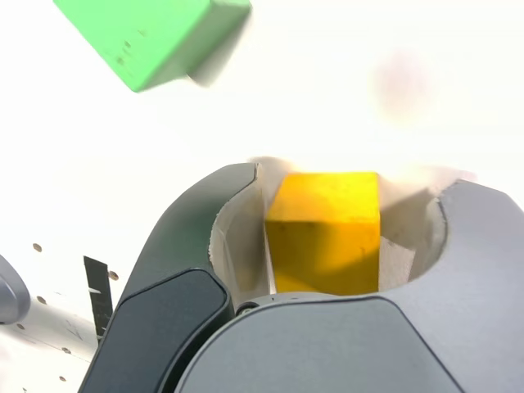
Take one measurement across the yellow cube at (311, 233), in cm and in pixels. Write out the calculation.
Real size ~ 3.8 cm
Endpoints: (267, 233), (379, 233)
Apparent size = 379 - 267 = 112 px
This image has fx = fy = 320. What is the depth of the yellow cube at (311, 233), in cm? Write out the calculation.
Distance = focal length * real size / apparent size = 320 * 3.8 / 112 = 10.9 cm
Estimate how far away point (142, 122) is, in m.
0.158
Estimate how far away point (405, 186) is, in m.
0.137
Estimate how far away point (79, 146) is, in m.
0.178
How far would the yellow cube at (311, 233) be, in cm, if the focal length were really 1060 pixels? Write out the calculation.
Distance = focal length * real size / apparent size = 1060 * 3.8 / 112 = 36.0 cm
